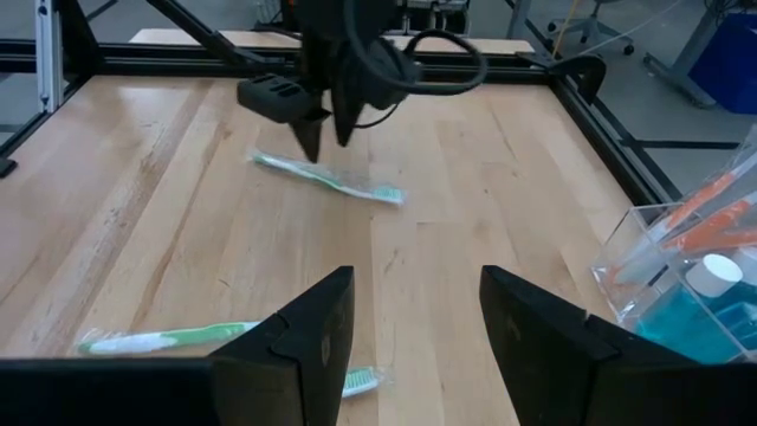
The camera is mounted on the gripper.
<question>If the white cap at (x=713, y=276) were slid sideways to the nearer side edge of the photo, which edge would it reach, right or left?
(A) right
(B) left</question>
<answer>A</answer>
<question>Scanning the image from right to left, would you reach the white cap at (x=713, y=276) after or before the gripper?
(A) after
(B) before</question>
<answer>B</answer>
